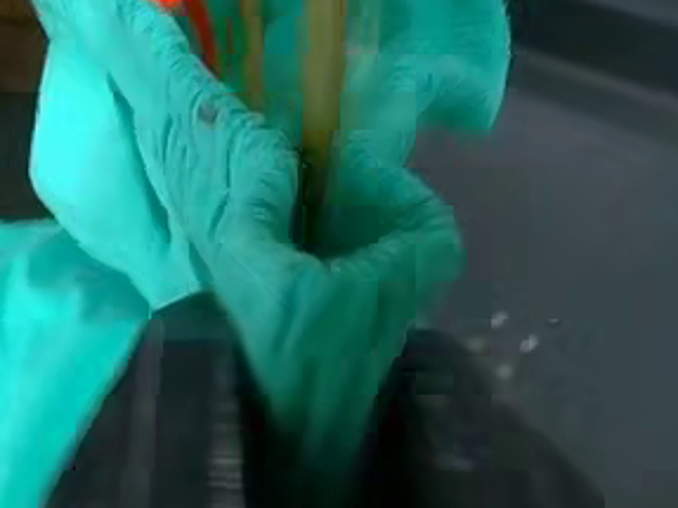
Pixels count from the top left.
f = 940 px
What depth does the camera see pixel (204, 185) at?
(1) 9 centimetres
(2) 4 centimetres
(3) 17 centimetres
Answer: (1) 9 centimetres
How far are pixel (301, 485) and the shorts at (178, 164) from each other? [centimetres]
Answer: 4 centimetres
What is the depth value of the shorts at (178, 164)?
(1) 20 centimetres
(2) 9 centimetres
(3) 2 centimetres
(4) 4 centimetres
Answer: (2) 9 centimetres
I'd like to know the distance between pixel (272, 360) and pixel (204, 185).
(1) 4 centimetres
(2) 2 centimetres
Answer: (2) 2 centimetres
